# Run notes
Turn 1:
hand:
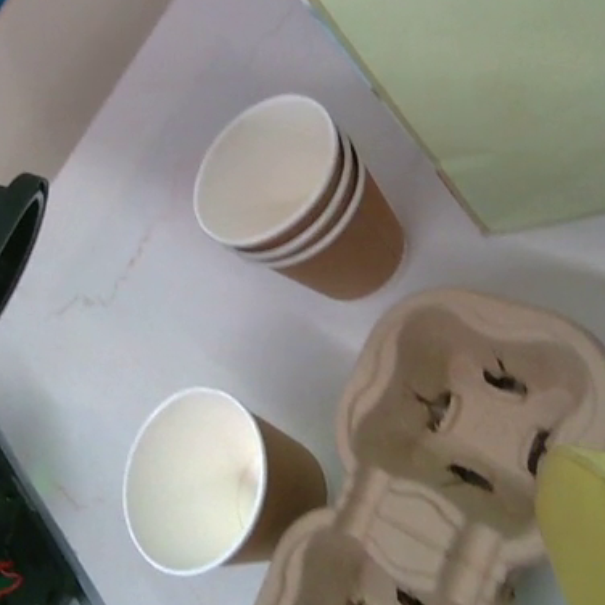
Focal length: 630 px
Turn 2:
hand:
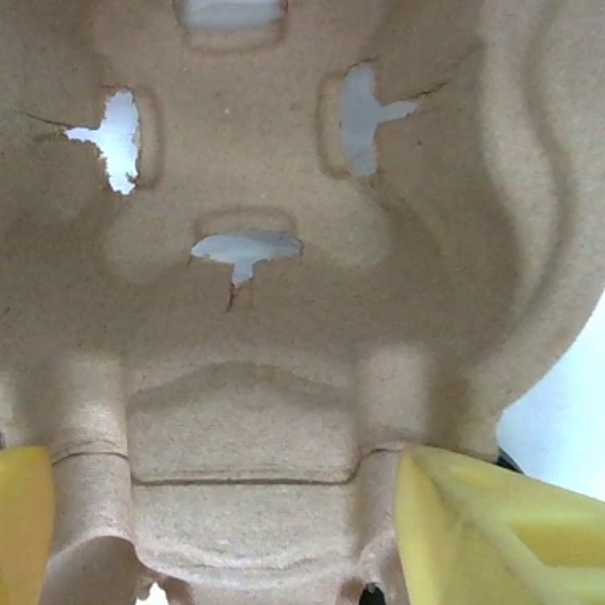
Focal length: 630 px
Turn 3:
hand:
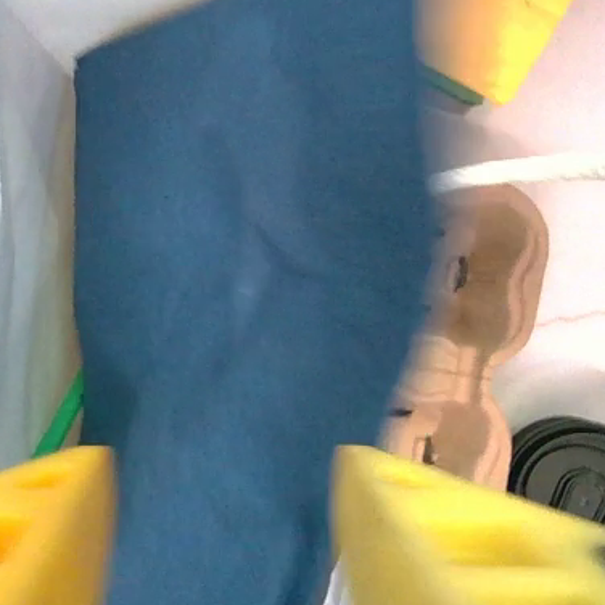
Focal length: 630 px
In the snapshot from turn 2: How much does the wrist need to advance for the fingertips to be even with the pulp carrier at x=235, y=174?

The along-axis distance from the fingertips to the pulp carrier at x=235, y=174 works out to 5.6 cm.

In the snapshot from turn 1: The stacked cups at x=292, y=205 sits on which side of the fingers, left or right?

Compared with the jaws, the stacked cups at x=292, y=205 is off to the right.

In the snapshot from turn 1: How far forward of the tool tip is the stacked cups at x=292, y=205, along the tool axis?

The gripper's remaining advance to be level with the stacked cups at x=292, y=205 is 23.0 cm.

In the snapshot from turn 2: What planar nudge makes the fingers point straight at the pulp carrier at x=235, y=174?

You point straight at the pulp carrier at x=235, y=174 after moving 0.2 cm right and 2.8 cm up.

